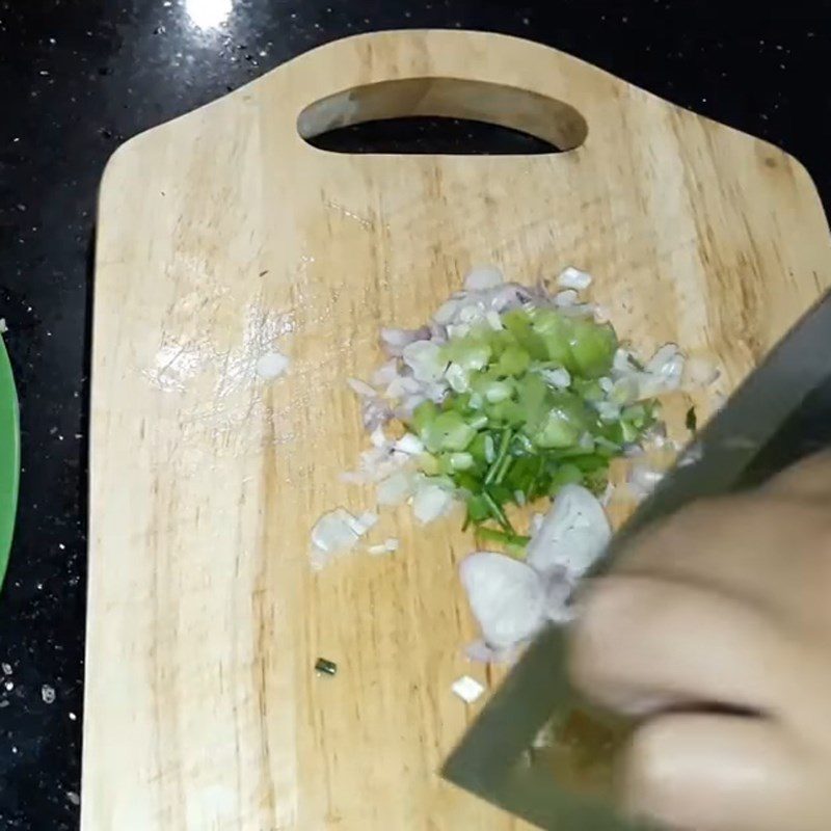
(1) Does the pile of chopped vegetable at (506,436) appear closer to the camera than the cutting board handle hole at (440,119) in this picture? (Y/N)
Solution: Y
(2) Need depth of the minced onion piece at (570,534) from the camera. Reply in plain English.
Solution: Looks like 0.57 m.
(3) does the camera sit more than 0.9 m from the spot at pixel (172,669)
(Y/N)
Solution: N
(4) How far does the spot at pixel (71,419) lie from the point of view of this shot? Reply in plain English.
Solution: Looks like 0.62 m.
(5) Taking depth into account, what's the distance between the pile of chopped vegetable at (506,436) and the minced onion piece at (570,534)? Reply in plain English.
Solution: About 0.04 m.
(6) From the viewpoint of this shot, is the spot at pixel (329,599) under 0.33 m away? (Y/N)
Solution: N
